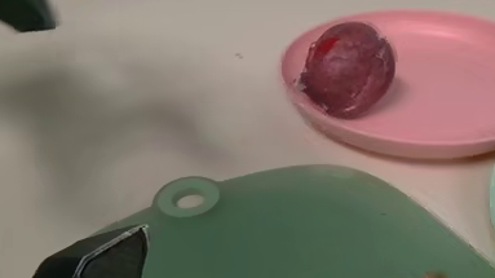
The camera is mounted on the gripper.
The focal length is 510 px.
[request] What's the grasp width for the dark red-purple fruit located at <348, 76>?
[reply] 6.0 centimetres
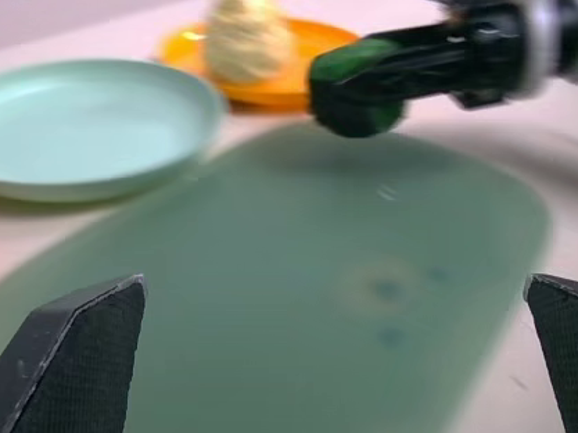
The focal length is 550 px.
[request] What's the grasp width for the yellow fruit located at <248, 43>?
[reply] 6.6 centimetres
